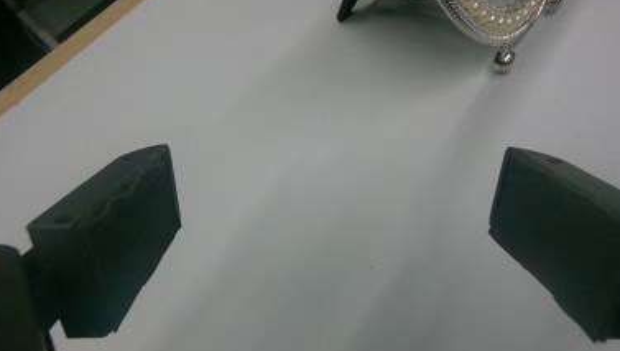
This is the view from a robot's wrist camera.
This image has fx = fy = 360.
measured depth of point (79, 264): 62 mm
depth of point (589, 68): 185 mm
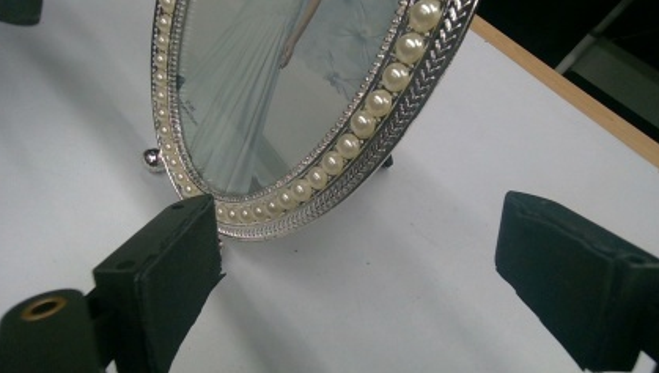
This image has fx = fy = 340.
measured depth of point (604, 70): 1354 mm
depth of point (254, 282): 156 mm
